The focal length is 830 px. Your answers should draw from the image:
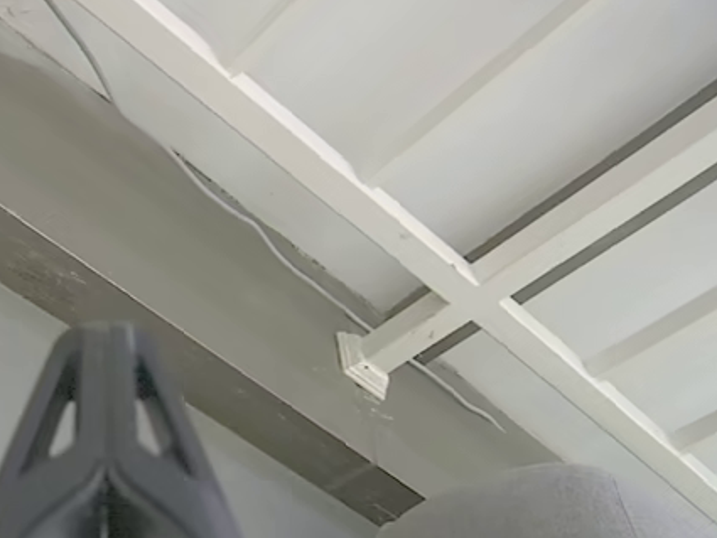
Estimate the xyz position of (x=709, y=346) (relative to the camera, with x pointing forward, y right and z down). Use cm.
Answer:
(119.9, 41.4, 9.8)

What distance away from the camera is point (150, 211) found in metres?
0.903

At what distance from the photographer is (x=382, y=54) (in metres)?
1.083

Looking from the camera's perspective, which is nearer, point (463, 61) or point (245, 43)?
point (245, 43)

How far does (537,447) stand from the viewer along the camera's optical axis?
1.409 m

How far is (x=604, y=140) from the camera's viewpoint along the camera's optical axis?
1207mm

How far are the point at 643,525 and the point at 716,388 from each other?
1.996 ft

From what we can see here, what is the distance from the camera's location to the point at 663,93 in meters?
1.173

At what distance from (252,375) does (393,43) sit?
460mm

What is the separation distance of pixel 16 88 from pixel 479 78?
466mm

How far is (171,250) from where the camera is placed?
88.8 centimetres

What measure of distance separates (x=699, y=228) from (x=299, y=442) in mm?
604

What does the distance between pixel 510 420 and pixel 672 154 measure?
58.1 cm

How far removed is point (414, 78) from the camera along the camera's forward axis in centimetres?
111.1

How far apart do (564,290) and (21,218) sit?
0.795m

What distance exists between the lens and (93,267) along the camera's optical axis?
756 millimetres

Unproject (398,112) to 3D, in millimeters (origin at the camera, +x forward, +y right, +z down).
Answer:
(1135, 45, -200)

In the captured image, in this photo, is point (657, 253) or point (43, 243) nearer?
point (43, 243)

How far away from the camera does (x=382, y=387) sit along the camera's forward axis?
1.069 meters

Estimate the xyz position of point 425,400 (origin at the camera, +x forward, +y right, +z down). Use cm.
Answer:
(117.9, 8.3, 17.5)

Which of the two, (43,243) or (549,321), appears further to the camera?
(549,321)
